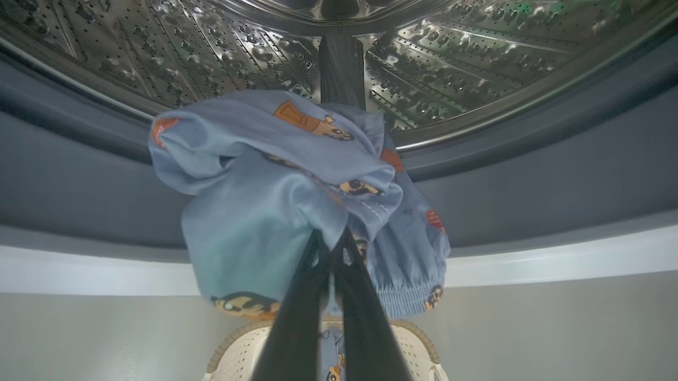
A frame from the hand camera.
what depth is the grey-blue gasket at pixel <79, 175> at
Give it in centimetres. Roughly 13.9 centimetres from the viewpoint.
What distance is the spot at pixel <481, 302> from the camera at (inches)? About 21.1 inches from the camera.
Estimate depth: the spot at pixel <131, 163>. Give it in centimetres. Maybe 16.0 centimetres.
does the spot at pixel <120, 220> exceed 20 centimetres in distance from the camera no
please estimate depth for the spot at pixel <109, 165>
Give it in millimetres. I'd say 152 millimetres.
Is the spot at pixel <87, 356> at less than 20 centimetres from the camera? no
